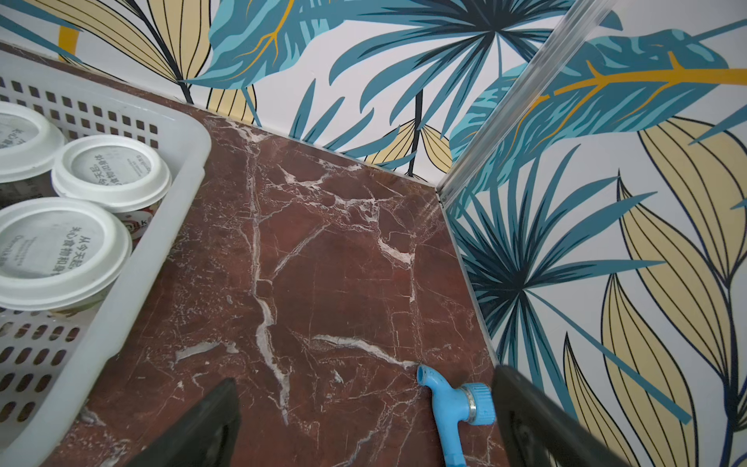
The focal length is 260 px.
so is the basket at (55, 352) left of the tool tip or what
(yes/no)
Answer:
Yes
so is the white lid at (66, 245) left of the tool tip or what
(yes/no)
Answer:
Yes
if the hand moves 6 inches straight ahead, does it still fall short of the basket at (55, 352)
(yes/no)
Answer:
No
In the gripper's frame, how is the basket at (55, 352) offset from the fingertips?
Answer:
Left: 23.3 centimetres, down: 7.6 centimetres and forward: 7.2 centimetres
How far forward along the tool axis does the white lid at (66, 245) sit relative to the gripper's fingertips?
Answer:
Approx. 9.0 centimetres
